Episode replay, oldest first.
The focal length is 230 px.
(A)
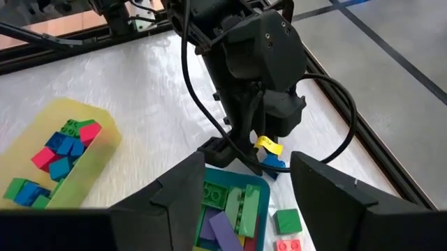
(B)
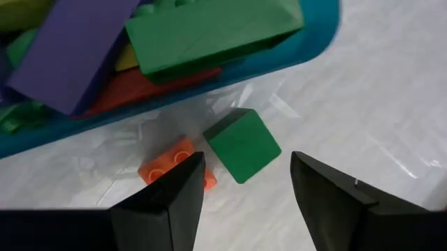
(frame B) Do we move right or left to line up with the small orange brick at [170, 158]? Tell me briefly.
Left, no doubt.
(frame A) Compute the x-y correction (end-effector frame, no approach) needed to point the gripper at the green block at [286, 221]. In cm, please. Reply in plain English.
7.7 centimetres to the right and 17.7 centimetres down in the tool frame.
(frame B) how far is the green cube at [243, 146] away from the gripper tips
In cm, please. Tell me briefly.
1.9 centimetres.
